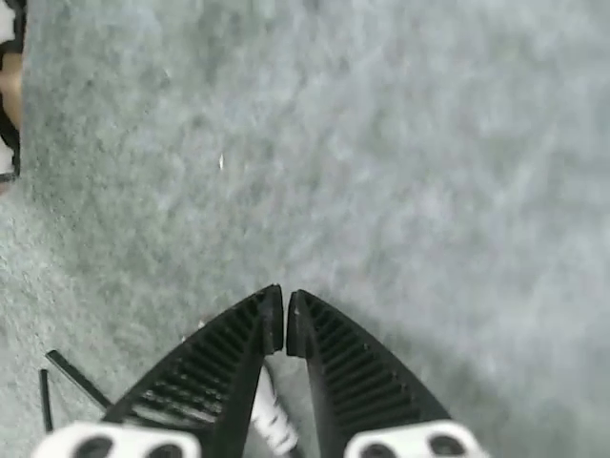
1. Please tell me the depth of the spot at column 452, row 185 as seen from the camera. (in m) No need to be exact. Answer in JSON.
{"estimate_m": 0.11}
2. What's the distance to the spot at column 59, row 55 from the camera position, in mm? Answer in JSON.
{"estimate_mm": 159}
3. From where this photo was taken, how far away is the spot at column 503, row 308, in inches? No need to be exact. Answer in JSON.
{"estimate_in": 4}
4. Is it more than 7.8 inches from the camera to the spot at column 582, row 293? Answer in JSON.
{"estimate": false}
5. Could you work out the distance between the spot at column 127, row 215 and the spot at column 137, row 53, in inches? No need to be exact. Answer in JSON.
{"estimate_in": 2}
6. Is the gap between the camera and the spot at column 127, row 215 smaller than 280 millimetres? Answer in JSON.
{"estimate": true}
